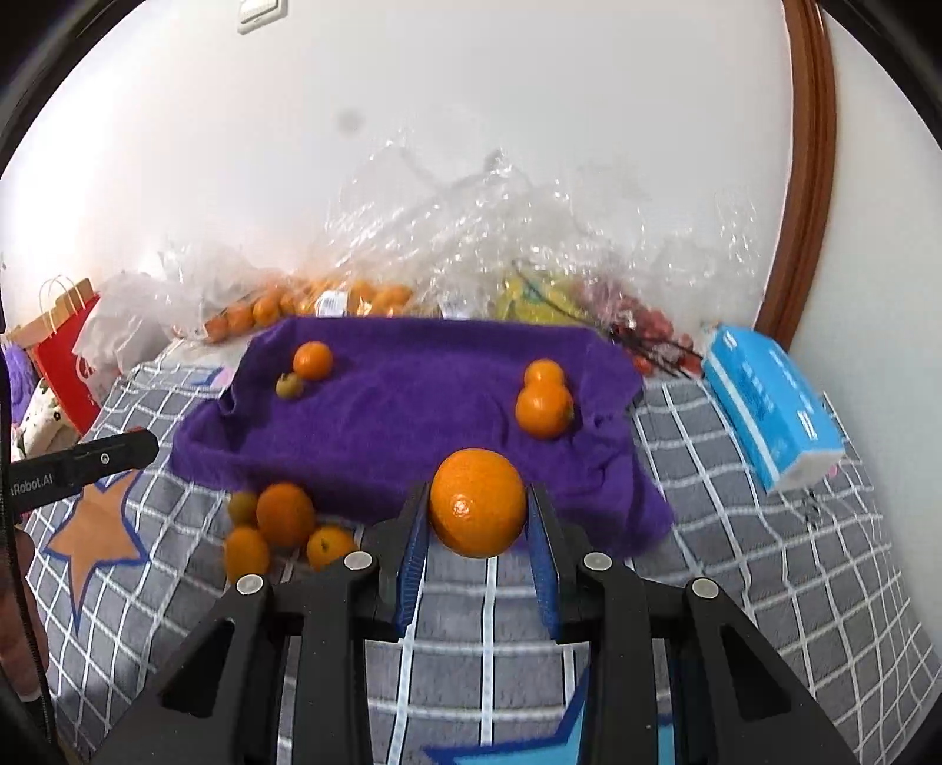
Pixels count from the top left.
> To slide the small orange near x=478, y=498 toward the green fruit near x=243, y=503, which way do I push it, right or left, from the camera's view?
left
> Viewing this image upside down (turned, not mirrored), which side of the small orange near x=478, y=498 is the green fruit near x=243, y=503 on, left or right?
right
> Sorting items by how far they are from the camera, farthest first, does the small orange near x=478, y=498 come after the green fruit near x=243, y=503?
yes
